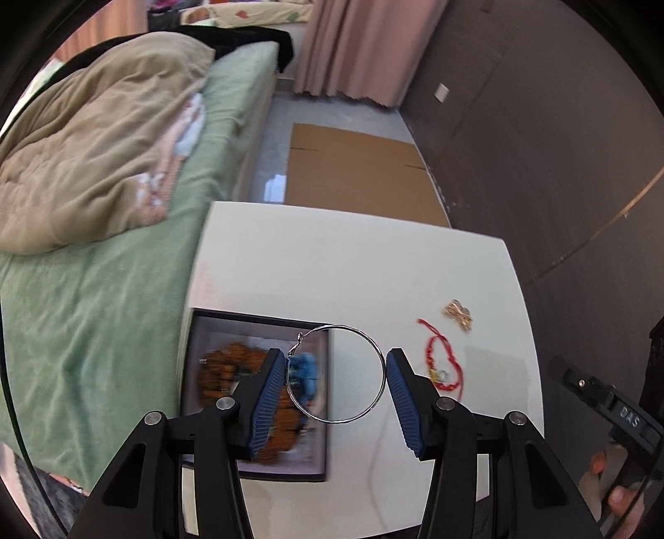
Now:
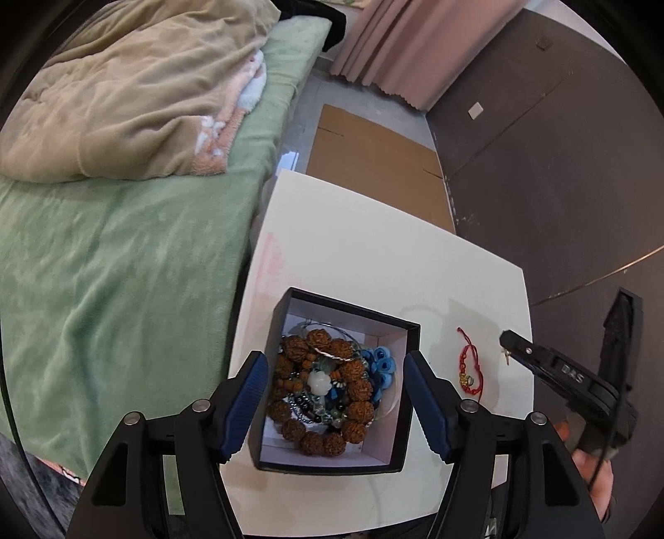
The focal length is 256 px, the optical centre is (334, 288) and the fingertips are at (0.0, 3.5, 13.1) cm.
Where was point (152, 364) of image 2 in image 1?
[122, 386]
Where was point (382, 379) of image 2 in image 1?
[304, 385]
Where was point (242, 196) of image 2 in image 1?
[183, 235]
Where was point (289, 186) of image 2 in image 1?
[224, 217]
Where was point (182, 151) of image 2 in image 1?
[129, 208]
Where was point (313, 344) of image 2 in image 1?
[230, 356]
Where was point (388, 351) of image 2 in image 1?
[311, 356]
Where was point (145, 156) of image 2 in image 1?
[101, 220]
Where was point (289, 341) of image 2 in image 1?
[211, 356]
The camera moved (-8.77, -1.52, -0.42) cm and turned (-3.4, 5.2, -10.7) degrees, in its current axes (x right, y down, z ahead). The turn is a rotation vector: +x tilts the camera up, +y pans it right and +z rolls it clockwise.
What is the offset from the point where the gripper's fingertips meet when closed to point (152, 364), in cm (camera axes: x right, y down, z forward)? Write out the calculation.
Match in image 1: (122, 386)
Lens distortion: too large to triangulate
Depth by eye ≈ 15.8 cm
Right of the camera ≈ -14.4 cm
Down from the camera ≈ 6.0 cm
From the fingertips = (right, down, depth) - fingertips = (-14.4, 6.0, 15.8) - (0.0, 3.5, 13.1) = (-14.4, 2.5, 2.7) cm
If I closed now, would that point be between the fingertips? no
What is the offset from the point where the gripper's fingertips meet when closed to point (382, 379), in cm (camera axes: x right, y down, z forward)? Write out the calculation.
Match in image 1: (304, 385)
Lens distortion: small
With the camera's turn undone = (304, 385) rotated by (3.4, -5.2, 10.7) degrees = (265, 360)
Parallax in x = 265 - 382 = -117 px
Pixels from centre = 265 - 334 = -69 px
Depth = (focal length * move right - pixels from centre * move ahead) / parallax = (256 * (-8.77) - (-69) * (-0.42)) / (-117) = (-2245.12 - 28.98) / (-117) = -2274.1 / (-117) = 19.4 cm
Right of the camera ≈ 3.9 cm
Down from the camera ≈ 7.4 cm
From the fingertips = (right, down, depth) - fingertips = (3.9, 7.4, 19.4) - (0.0, 3.5, 13.1) = (3.9, 3.9, 6.3) cm
If I closed now, would that point be between the fingertips? no
